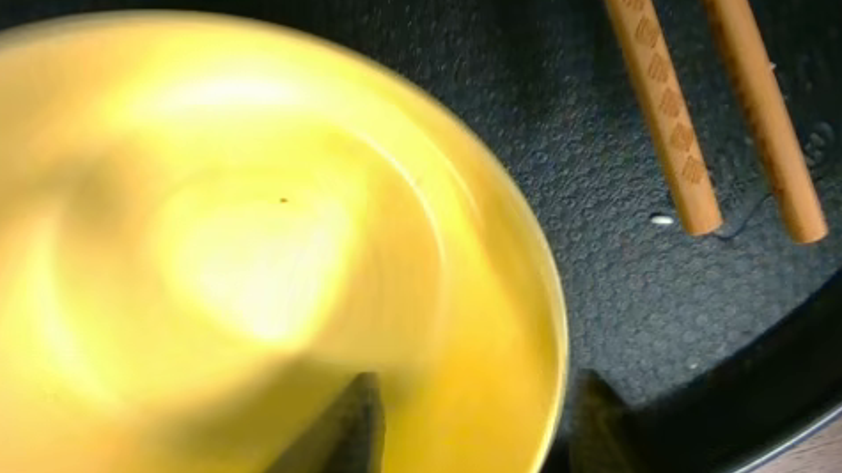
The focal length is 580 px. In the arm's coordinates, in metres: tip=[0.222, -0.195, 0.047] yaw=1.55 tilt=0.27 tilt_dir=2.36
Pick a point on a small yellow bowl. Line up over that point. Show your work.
Small yellow bowl: pixel (222, 229)
Going straight down, the gripper lands at: (434, 268)
Error right in the image ≈ -0.048 m
Error up in the image ≈ 0.017 m
Image right, in the arm's axes = (cos(yaw), sin(yaw)) = (cos(1.55), sin(1.55)) = (0.021, 1.000)
Image up, in the arm's axes = (-sin(yaw), cos(yaw)) = (-1.000, 0.021)
Move = error right × image right + error up × image up = -0.048 × (0.021, 1.000) + 0.017 × (-1.000, 0.021) = (-0.018, -0.048) m
Target = tip + move = (0.222, -0.195) + (-0.018, -0.048) = (0.204, -0.243) m
Distance to move = √((-0.018)² + (-0.048)²) = 0.051 m
Already lined up (within 0.02 m)? 0.051 ≥ 0.02, so no
